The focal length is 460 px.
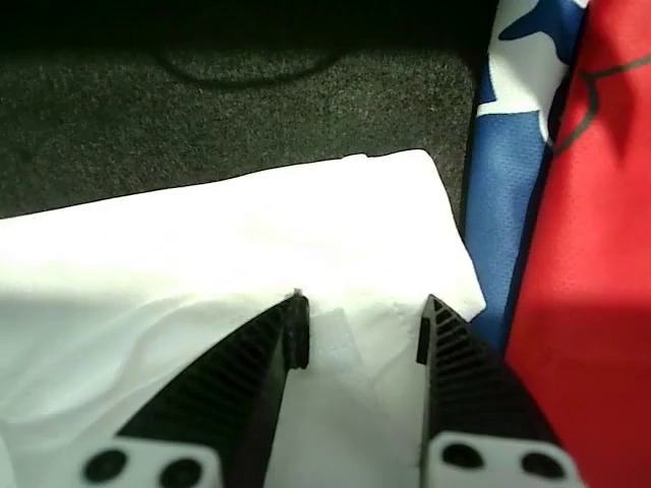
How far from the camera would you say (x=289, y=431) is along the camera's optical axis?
141 millimetres

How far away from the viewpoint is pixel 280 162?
0.162 m

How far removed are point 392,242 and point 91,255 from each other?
94 millimetres

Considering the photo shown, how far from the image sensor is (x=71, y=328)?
14.5 centimetres

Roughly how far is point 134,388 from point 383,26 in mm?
142

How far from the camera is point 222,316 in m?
0.143

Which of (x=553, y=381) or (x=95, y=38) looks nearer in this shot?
(x=553, y=381)

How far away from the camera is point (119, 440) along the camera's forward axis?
0.252 ft

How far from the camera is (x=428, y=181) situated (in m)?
0.155

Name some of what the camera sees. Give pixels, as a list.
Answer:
- thin cable (244, 84)

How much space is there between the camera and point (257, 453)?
92mm

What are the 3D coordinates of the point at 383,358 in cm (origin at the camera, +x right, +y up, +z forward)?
(1.9, -3.7, 14.3)

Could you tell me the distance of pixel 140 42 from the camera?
162 mm

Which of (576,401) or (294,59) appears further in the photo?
(294,59)

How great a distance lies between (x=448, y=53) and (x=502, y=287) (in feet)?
0.263

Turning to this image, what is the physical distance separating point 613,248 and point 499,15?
0.260ft

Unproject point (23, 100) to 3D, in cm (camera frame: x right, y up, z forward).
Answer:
(-10.5, 4.9, 16.5)

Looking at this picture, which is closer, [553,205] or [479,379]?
[479,379]
